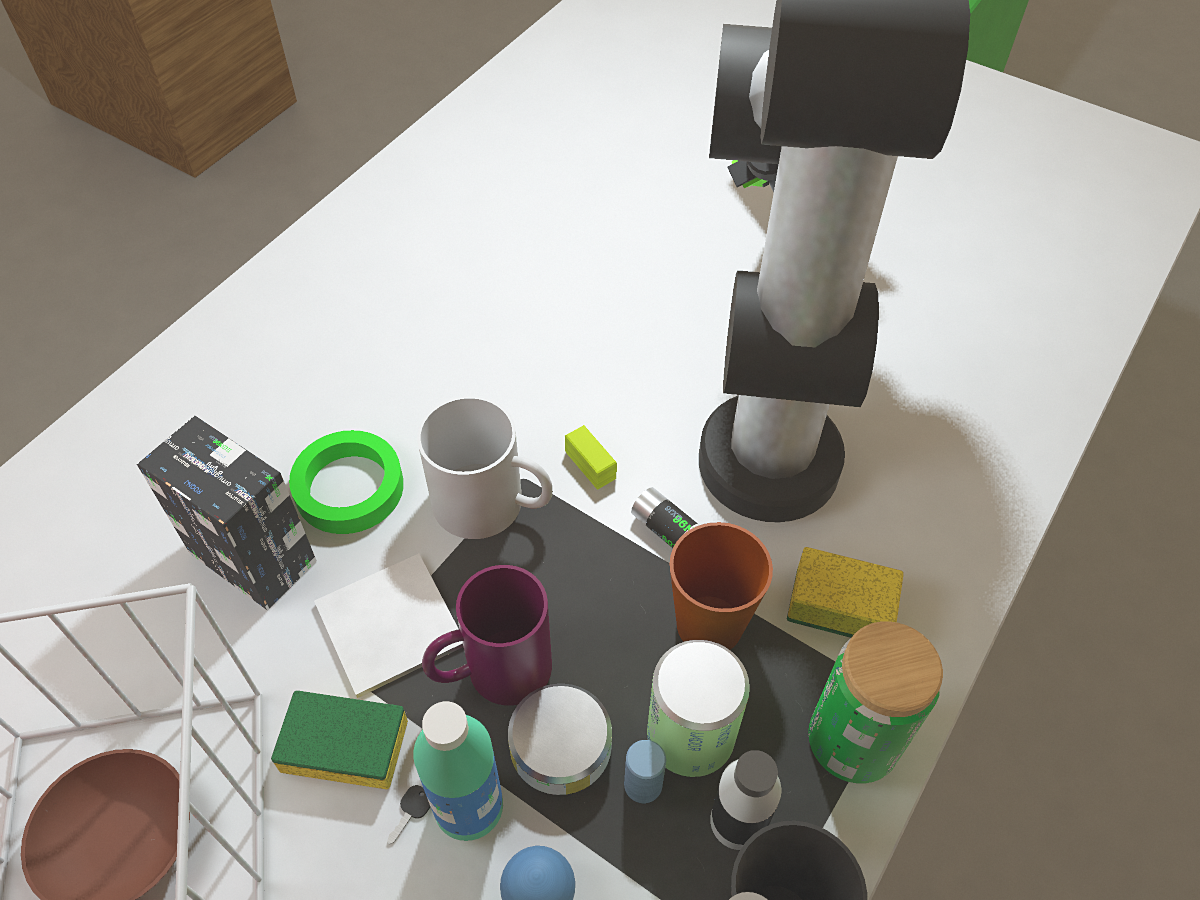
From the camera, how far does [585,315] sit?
1.188 meters

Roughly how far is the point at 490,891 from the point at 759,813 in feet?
0.725

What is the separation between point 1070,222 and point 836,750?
76.8 centimetres

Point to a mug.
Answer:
[473, 447]

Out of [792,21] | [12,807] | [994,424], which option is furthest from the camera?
[994,424]

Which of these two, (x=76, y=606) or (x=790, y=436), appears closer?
(x=76, y=606)

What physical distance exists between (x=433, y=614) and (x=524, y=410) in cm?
24.9

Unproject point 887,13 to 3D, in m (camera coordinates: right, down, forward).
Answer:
(0.178, -0.270, 0.664)

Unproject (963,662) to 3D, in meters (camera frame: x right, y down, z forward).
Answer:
(0.321, 0.188, 0.947)

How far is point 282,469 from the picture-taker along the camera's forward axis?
3.491ft

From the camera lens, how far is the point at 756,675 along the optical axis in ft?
3.079

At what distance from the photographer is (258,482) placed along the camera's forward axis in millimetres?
878

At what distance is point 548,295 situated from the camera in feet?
3.957

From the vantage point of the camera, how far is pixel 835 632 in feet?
3.149

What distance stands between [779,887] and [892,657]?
0.207 m

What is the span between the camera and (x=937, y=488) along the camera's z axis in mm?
1056

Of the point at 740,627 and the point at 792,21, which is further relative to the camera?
the point at 740,627

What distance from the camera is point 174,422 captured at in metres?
1.097
